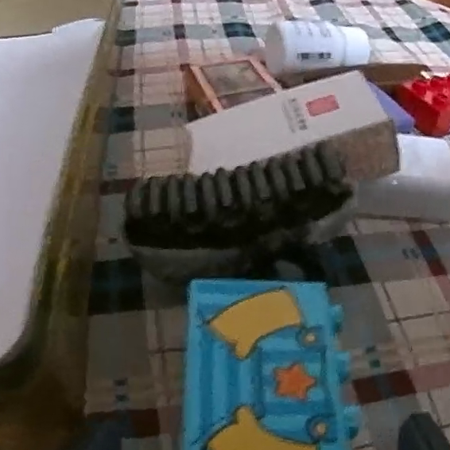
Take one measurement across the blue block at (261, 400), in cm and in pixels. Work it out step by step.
Actual size ≈ 3.9 cm
Edges: (182, 399), (348, 402)
Size in pixels = √((348 − 182)² + (402 − 399)²) = 166 px
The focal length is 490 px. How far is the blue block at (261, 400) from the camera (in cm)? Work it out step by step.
Distance = focal length × actual size ÷ size in pixels = 490 × 3.9 ÷ 166 = 11.5 cm
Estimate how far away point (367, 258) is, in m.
0.184
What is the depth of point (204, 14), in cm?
31.4
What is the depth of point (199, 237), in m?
0.141
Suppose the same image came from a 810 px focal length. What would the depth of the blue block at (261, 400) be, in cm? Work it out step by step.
Distance = focal length × actual size ÷ size in pixels = 810 × 3.9 ÷ 166 = 19.0 cm
